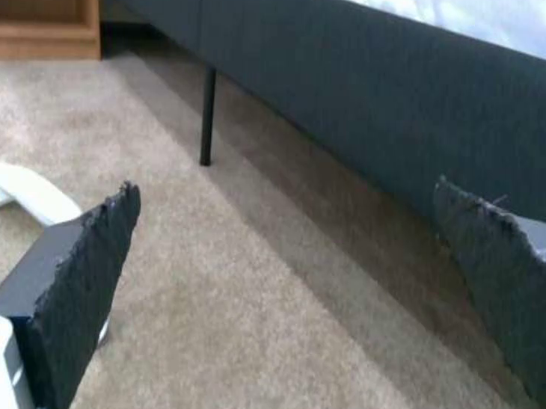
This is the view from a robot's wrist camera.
Camera distance of the point at (289, 271), in mm?
Answer:
608
Determine whether the point at (484, 248) is located at a distance greater than 70 millimeters from the camera. Yes or no?
Answer:
yes
Which is closest to the camera between the point at (483, 19) and the point at (525, 327)?
Answer:
point at (525, 327)
Please verify whether the lens is less than 200 millimeters from the point at (402, 57). Yes or no?
Answer:
no
How far do you reckon the point at (483, 19) is from the point at (171, 401), in mm?
Answer:
428
Is the point at (193, 306) at less than 800 millimeters from the camera? Yes or no?
Answer:
yes
